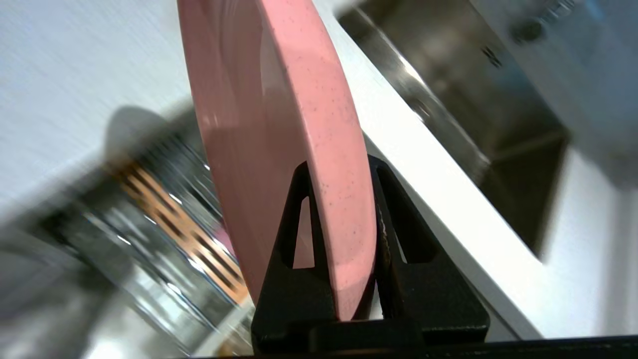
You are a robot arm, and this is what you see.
Point (498, 202) has a depth from the camera of 747 millimetres.
The distance between the lens and point (184, 95) is 375 millimetres.
The distance from the camera to point (349, 52) is 524 millimetres.
The range from the camera to point (523, 333) is 536 millimetres.
Point (349, 52) and point (498, 202) sit about 500 millimetres from each other.
